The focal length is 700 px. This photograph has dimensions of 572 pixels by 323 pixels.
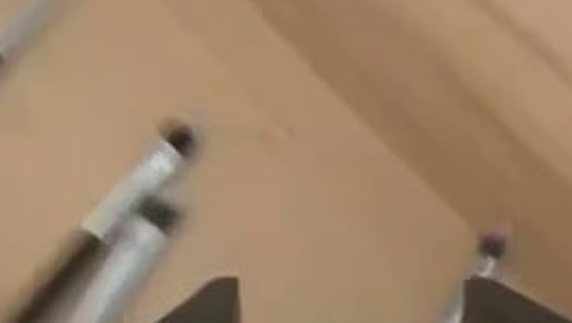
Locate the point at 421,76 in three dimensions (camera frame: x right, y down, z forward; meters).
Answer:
(0.036, -0.023, 0.189)

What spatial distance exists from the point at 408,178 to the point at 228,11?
0.073m

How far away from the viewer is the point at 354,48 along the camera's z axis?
19.6 cm

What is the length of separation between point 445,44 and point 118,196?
9.7 cm

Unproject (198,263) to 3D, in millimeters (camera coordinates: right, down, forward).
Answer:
(-22, 25, 172)

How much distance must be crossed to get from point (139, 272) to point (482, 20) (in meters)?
0.114

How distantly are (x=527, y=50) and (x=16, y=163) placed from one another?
0.463 feet

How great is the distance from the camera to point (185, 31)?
0.670 feet

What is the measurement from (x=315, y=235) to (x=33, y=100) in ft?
0.294

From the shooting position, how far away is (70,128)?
0.634ft

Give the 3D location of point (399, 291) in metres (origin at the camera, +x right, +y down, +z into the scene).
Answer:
(0.027, 0.031, 0.164)

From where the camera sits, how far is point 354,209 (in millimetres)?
175

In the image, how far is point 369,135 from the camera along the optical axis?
18.3cm

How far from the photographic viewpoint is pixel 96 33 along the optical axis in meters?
0.207

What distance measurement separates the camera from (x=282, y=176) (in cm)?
18.1

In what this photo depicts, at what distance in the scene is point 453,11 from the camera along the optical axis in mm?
198

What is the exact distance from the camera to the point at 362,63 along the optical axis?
7.61 inches
